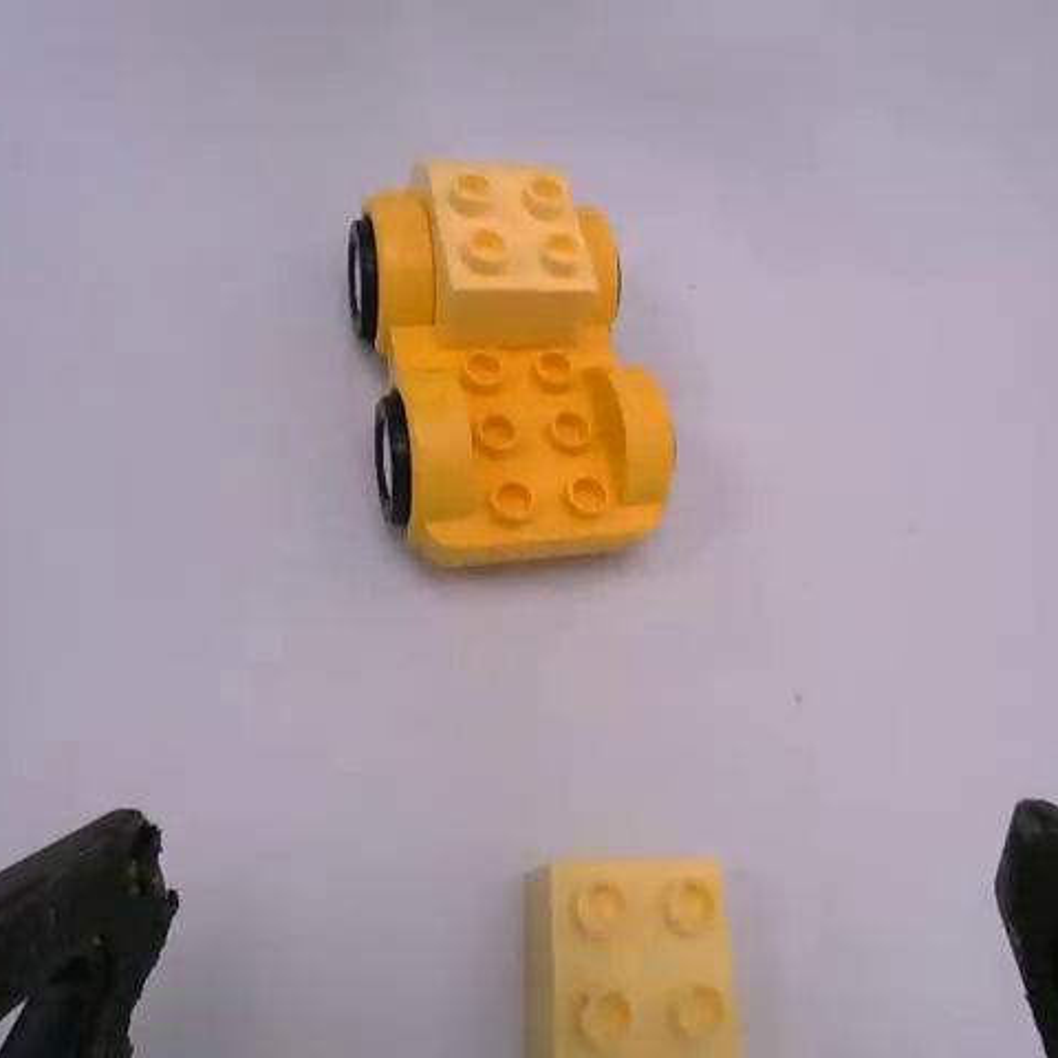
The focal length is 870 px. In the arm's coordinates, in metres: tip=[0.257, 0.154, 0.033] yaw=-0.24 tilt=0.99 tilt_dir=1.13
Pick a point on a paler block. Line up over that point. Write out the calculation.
Paler block: at (519, 298)
Where the gripper would land: (465, 921)
Error right in the picture ≈ -0.003 m
Error up in the picture ≈ 0.113 m
Picture right, in the arm's axes = (cos(yaw), sin(yaw)) = (cos(-0.24), sin(-0.24)) = (0.971, -0.238)
Picture up, in the arm's axes = (-sin(yaw), cos(yaw)) = (0.238, 0.971)
Move = error right × picture right + error up × picture up = -0.003 × (0.971, -0.238) + 0.113 × (0.238, 0.971) = (0.024, 0.110) m
Target = tip + move = (0.257, 0.154) + (0.024, 0.110) = (0.281, 0.264) m
Length of the move = √(0.024² + 0.110²) = 0.113 m
Lined up before the move (within 0.02 m)? 0.113 ≥ 0.02, so no
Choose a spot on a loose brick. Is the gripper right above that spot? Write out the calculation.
Loose brick: at (633, 962)
Where the gripper would land: (465, 921)
Error right in the picture ≈ 0.025 m
Error up in the picture ≈ -0.008 m
Picture right, in the arm's axes = (cos(yaw), sin(yaw)) = (cos(-0.24), sin(-0.24)) = (0.971, -0.238)
Picture up, in the arm's axes = (-sin(yaw), cos(yaw)) = (0.238, 0.971)
Move = error right × picture right + error up × picture up = 0.025 × (0.971, -0.238) + (-0.008) × (0.238, 0.971) = (0.022, -0.014) m
Target = tip + move = (0.257, 0.154) + (0.022, -0.014) = (0.279, 0.140) m
Length of the move = √(0.022² + (-0.014)²) = 0.026 m
Lined up (within 0.02 m)? 0.026 ≥ 0.02, so no
